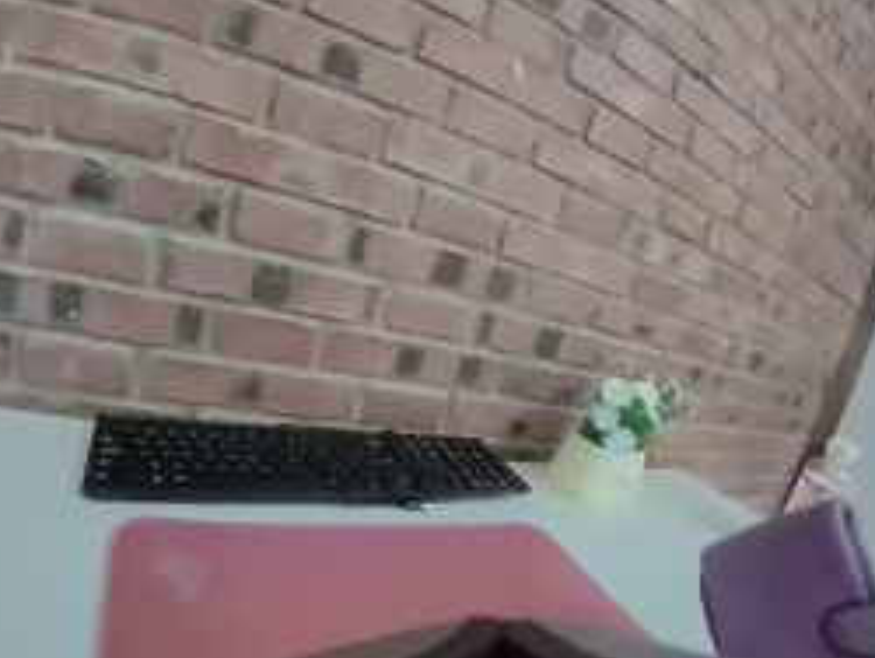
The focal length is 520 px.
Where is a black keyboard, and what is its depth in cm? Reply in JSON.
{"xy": [141, 456], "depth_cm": 39.4}
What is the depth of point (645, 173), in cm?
71.7
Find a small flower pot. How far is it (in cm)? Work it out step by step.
Location: (600, 481)
Opposite edges: (550, 464), (635, 486)
Size in pixels = sqrt((635 - 550)^2 + (486 - 464)^2) = 88 px
True size: about 11.3 cm
Depth = focal length * true size / size in pixels = 520 * 11.3 / 88 = 66.8 cm
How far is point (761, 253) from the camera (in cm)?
92.2
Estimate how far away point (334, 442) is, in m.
0.540
